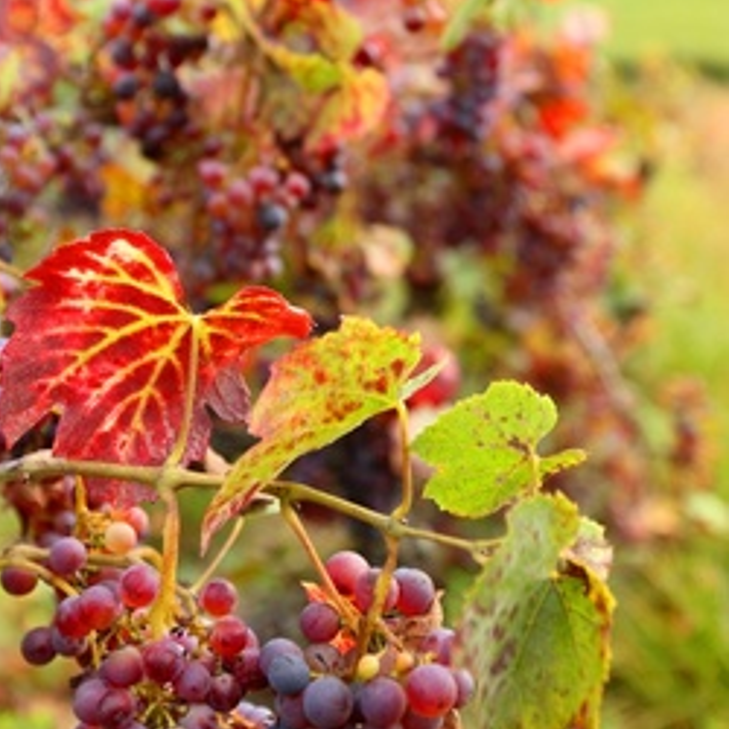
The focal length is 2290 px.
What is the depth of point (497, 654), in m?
0.79
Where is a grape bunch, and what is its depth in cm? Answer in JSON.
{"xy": [354, 727], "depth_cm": 76.6}
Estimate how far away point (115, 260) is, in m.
0.84
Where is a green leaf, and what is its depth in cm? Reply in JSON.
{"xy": [538, 637], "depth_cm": 78.3}
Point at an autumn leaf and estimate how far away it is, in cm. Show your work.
Position in the image: (129, 354)
Endpoints: (4, 360), (307, 330)
Size in pixels = sqrt((307 - 4)^2 + (360 - 330)^2) = 304 px
Actual size ≈ 11.2 cm
Depth = focal length * actual size / size in pixels = 2290 * 11.2 / 304 = 84.4 cm
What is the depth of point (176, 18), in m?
1.28
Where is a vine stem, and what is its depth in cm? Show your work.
Position in the image: (167, 561)
Endpoints: (161, 634), (170, 488)
Size in pixels = sqrt((170 - 161)^2 + (634 - 488)^2) = 146 px
Actual size ≈ 4.9 cm
Depth = focal length * actual size / size in pixels = 2290 * 4.9 / 146 = 76.9 cm
